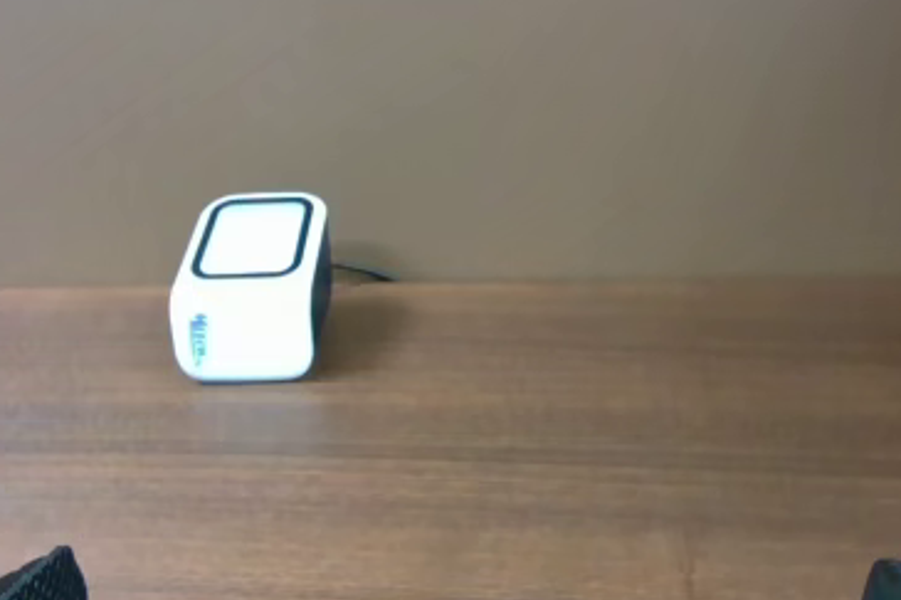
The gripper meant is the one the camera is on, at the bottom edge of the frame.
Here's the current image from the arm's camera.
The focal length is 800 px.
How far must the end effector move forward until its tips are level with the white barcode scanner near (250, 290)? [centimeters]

37.9cm.

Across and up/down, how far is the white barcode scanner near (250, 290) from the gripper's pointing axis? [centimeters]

Left by 13.9cm, down by 12.6cm.

